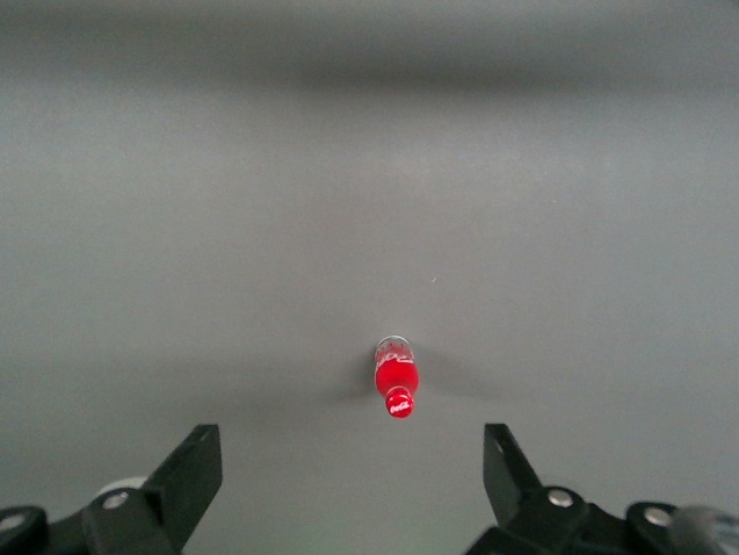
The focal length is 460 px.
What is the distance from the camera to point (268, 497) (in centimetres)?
68.5

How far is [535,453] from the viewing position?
68.3 centimetres

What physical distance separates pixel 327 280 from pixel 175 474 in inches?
20.28

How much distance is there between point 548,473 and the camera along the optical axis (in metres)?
0.693

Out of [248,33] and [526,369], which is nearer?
[248,33]

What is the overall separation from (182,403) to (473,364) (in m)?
0.415

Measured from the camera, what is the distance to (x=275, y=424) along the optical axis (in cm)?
66.0

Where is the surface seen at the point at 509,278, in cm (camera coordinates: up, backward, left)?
(-0.1, -62.4, -19.1)

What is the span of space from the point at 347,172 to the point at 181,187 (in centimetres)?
21.9

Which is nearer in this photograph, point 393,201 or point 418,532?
point 393,201

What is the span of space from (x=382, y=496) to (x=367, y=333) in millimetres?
249

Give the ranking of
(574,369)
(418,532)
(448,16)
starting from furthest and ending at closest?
(418,532) > (574,369) > (448,16)

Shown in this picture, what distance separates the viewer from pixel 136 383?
65.7 centimetres

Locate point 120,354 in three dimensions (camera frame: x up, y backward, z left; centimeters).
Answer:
(-10.7, -65.0, 34.6)

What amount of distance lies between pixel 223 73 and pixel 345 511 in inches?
24.84

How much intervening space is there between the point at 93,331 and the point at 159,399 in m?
0.130

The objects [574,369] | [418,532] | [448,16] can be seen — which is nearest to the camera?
[448,16]

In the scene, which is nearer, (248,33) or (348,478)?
(248,33)

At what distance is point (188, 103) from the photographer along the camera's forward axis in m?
0.594

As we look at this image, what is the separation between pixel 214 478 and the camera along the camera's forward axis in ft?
0.462

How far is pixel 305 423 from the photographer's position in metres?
0.659

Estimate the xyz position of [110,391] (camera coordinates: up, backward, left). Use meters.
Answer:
(-0.161, -0.660, 0.364)

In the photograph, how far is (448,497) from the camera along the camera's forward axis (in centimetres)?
68.5
